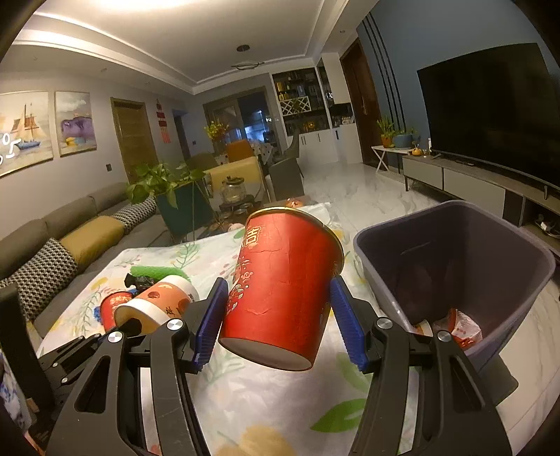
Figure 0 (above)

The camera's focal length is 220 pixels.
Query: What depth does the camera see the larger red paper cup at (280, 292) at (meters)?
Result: That's 0.10m.
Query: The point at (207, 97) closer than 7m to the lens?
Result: Yep.
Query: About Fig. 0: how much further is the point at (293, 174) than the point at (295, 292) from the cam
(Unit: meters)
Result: The point at (293, 174) is farther by 2.06m.
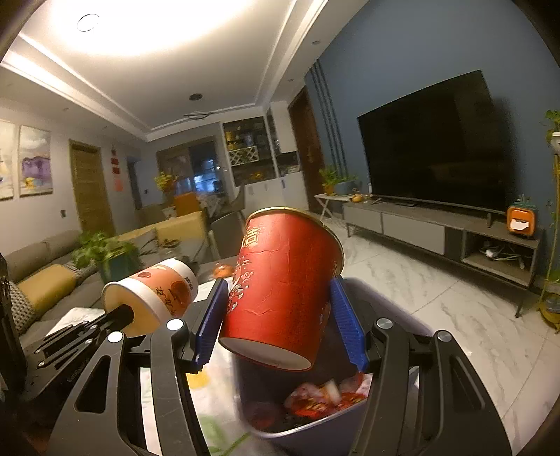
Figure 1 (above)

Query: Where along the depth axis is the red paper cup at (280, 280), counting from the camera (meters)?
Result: 0.10m, roughly.
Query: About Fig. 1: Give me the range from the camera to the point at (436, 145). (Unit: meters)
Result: That's 1.13m.
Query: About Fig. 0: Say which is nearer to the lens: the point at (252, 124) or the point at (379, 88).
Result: The point at (379, 88) is closer to the camera.
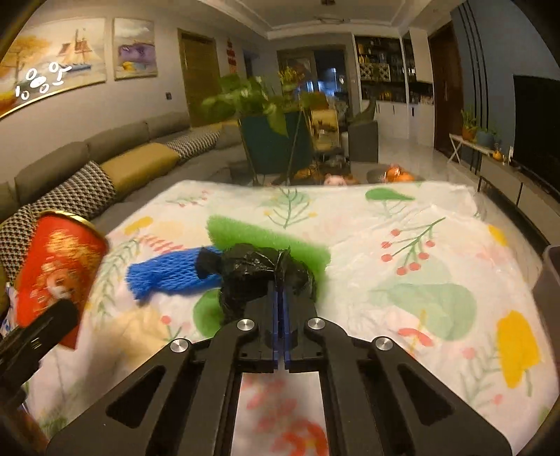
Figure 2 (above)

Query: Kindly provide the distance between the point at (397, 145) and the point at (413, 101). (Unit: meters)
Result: Around 1.25m, point to point.
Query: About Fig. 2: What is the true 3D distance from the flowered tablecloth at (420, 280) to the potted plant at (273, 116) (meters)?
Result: That's roughly 0.36m.
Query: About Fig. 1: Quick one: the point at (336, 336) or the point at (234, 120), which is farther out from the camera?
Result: The point at (234, 120) is the more distant one.
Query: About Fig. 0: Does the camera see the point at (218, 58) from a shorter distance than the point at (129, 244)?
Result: Nope.
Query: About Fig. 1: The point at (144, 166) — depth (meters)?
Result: Roughly 4.30m.
